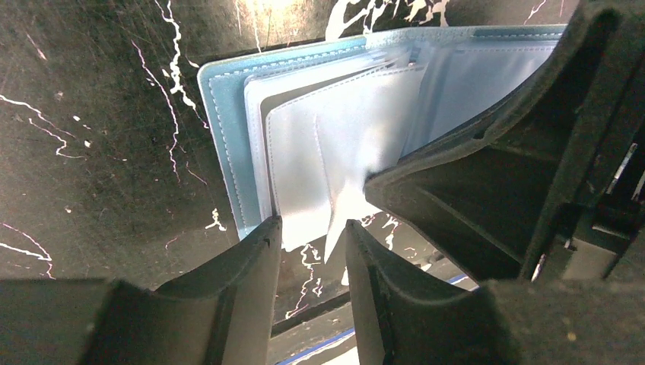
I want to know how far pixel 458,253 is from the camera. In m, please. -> about 0.132 m
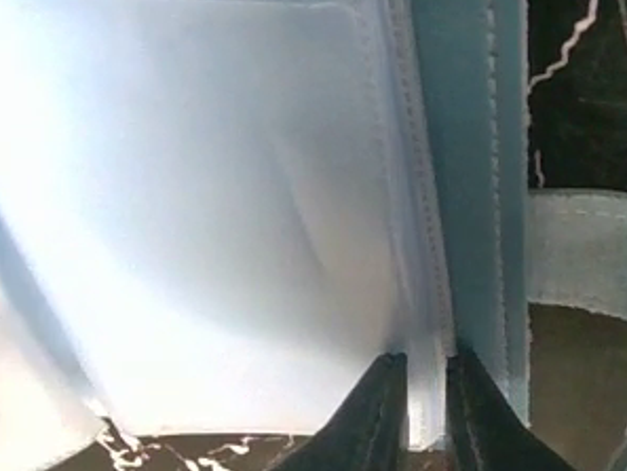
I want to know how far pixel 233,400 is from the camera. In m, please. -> about 0.170 m
